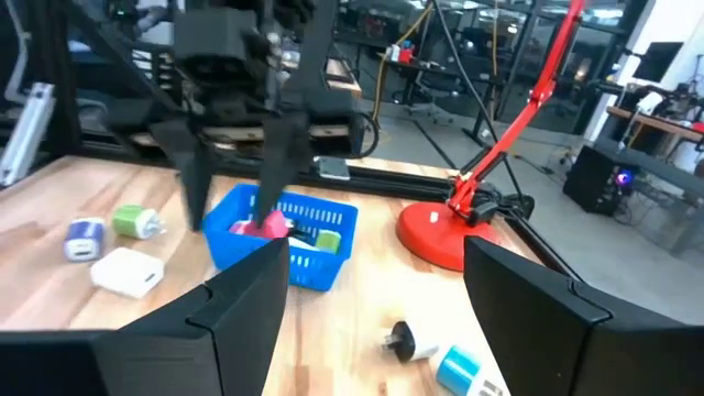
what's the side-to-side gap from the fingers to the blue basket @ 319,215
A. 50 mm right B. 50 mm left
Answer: B. 50 mm left
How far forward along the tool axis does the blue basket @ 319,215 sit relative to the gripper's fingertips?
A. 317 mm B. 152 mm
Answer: A. 317 mm
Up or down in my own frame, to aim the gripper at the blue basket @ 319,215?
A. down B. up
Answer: A. down
